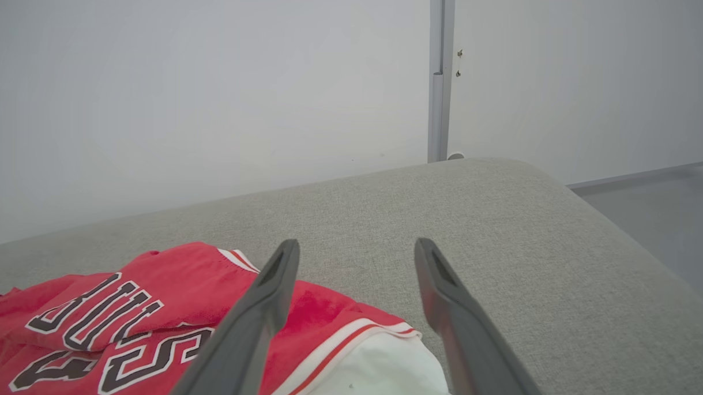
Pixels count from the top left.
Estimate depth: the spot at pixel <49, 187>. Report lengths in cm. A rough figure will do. Estimated at 55 cm.
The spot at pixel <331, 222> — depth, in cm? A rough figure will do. I'd say 36 cm.
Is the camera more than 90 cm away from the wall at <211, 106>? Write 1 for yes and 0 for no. 0
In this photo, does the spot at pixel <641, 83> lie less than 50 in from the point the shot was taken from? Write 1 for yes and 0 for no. 1
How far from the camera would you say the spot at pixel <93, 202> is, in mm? Roughly 577 mm from the viewpoint.
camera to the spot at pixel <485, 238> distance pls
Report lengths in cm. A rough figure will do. Maybe 31 cm.
